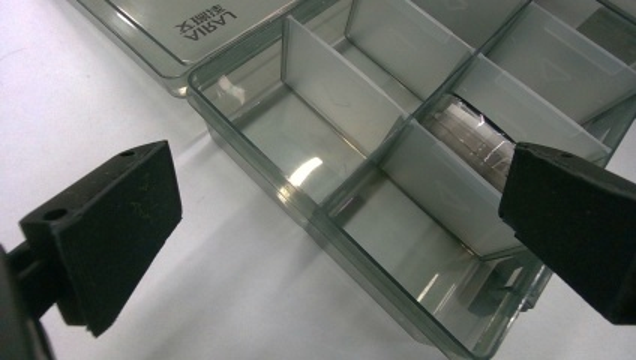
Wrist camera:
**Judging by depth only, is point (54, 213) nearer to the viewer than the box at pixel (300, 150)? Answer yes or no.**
Yes.

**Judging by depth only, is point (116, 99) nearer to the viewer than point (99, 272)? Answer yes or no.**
No.

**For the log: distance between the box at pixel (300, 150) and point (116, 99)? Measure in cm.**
About 9.0 centimeters.

